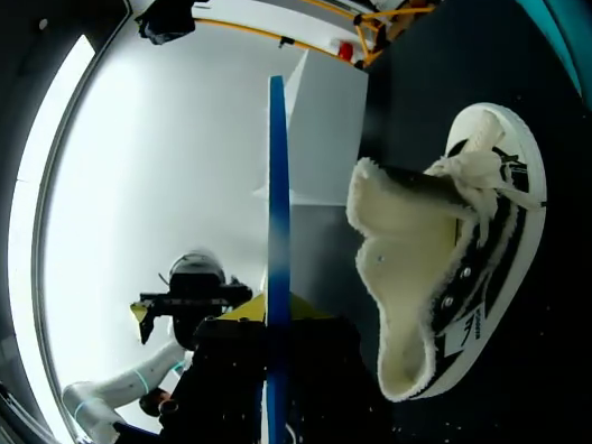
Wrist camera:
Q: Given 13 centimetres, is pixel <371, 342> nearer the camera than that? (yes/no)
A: No.
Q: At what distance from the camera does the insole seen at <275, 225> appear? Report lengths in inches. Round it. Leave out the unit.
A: 3
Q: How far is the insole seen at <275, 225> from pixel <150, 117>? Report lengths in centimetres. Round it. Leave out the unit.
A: 182
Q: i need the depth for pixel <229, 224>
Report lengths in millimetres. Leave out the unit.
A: 1560
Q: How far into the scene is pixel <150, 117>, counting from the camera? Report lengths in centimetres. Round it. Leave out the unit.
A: 137
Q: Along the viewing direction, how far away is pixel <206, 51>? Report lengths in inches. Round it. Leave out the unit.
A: 57
